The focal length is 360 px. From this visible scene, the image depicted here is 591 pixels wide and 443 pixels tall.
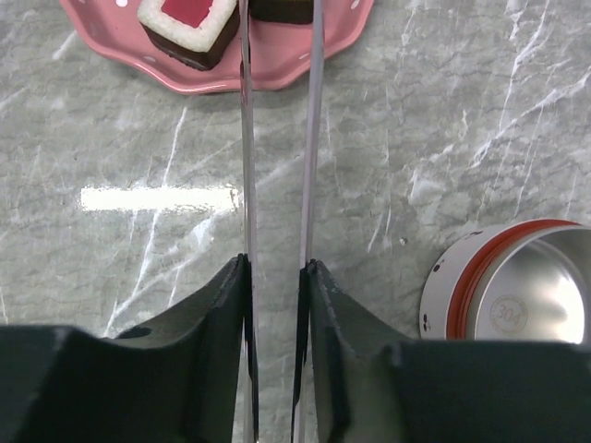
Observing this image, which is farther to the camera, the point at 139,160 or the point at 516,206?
the point at 516,206

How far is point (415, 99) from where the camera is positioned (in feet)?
0.744

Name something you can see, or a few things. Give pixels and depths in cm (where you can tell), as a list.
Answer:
- red-topped block (189, 20): 18.0 cm
- red band (472, 282)

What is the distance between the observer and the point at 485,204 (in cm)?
22.9

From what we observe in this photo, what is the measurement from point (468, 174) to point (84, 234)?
0.234 meters

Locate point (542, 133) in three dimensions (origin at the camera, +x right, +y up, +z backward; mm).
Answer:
(164, 60, -235)

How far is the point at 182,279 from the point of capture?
0.208 m

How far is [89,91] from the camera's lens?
8.10 inches

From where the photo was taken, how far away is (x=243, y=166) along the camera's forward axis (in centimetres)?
21.3

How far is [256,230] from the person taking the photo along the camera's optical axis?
8.38 inches

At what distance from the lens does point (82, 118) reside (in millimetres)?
205

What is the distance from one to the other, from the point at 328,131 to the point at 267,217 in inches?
2.52

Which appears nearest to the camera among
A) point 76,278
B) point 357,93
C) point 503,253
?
point 503,253

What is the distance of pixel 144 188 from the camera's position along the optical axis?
207mm

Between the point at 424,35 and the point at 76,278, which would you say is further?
the point at 424,35

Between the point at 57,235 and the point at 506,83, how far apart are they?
0.955 feet

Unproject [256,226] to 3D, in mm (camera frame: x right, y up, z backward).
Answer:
(-22, -2, -213)

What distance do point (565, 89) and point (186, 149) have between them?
250 mm
